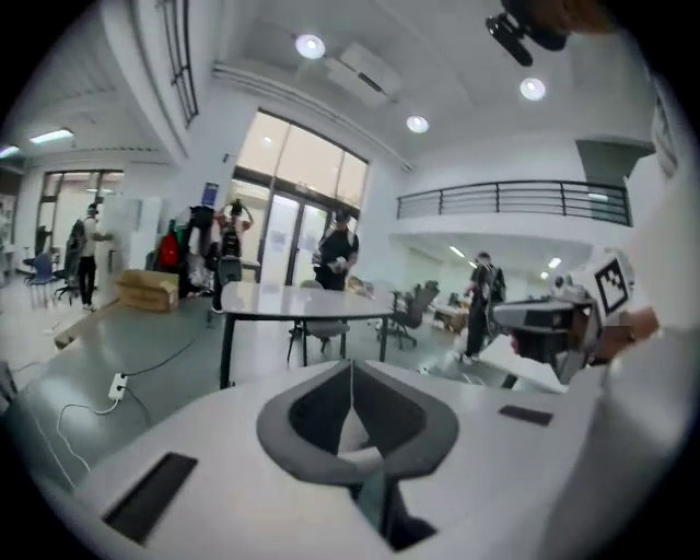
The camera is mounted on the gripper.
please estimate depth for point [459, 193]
Point [459, 193] sits about 3.72 meters away.

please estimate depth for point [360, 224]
Point [360, 224] sits about 4.90 meters away.

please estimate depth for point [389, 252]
Point [389, 252] sits about 5.65 meters away.

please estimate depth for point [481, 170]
Point [481, 170] sits about 3.22 meters away.

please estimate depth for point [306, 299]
Point [306, 299] sits about 1.15 meters away.

